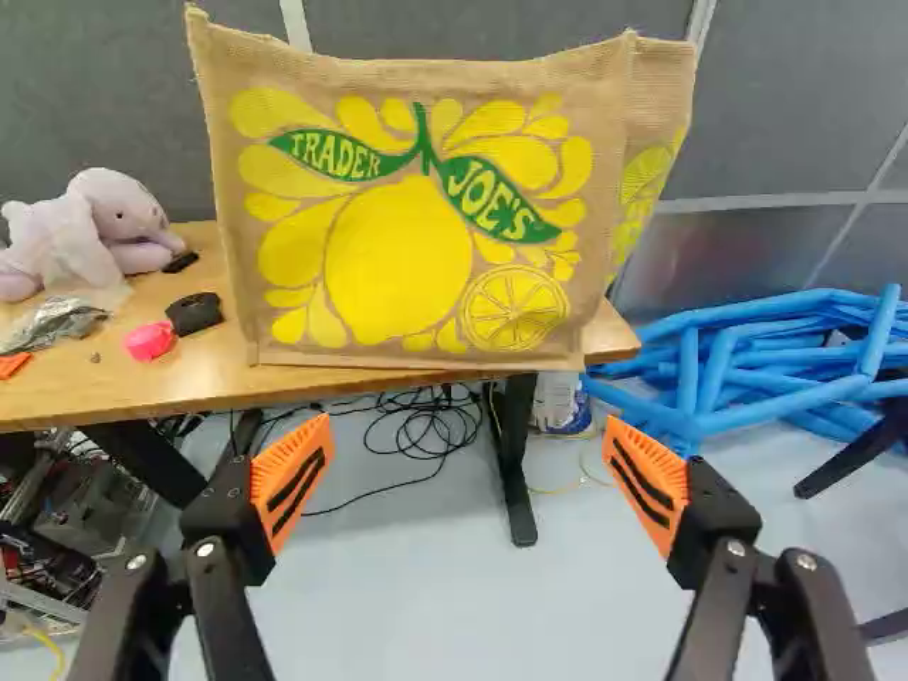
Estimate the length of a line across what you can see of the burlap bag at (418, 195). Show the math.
Real span ≈ 43.8 cm
Opposite edges: (214, 183), (653, 209)
Span in pixels = sqrt((653 - 214)^2 + (209 - 183)^2) = 440 px
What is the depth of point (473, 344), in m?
0.410
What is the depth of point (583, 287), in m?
0.367
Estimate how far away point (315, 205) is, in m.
0.374
